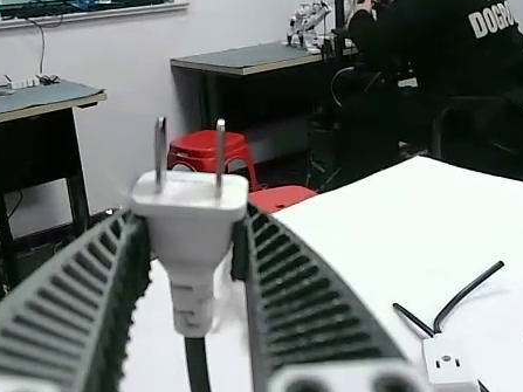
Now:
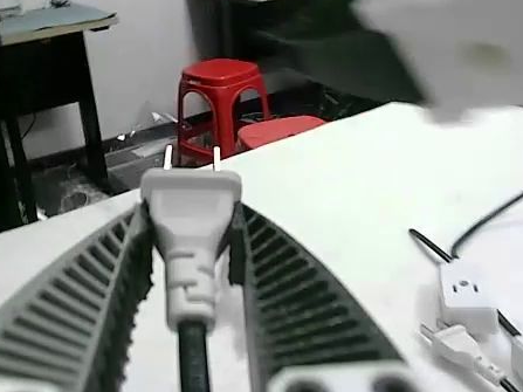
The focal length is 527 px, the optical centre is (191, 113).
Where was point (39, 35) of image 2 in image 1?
[28, 113]
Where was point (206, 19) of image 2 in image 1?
[193, 92]
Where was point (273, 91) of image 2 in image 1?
[260, 161]
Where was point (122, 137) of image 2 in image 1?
[110, 211]
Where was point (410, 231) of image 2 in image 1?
[394, 305]
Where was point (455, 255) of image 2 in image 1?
[438, 330]
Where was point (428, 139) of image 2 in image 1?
[409, 211]
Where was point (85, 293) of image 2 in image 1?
on the gripper
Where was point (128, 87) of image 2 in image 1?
[116, 160]
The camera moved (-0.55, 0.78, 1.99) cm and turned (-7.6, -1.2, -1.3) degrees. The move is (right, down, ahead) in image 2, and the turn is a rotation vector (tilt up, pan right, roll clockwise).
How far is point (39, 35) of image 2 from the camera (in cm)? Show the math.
Same point in image 1: (28, 113)
Lens distortion: small
Without the rotation = (28, 113) rotated by (7.6, 1.2, 1.3) degrees = (39, 39)
Parallax in y = 39 - 35 = 4 px, too small to triangulate
Estimated depth ≈ 161.4 cm
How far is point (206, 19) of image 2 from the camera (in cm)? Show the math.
Same point in image 1: (193, 92)
Lens distortion: small
Without the rotation = (193, 92) rotated by (7.6, 1.2, 1.3) degrees = (205, 21)
Parallax in y = 21 - 19 = 2 px, too small to triangulate
Estimated depth ≈ 251.2 cm
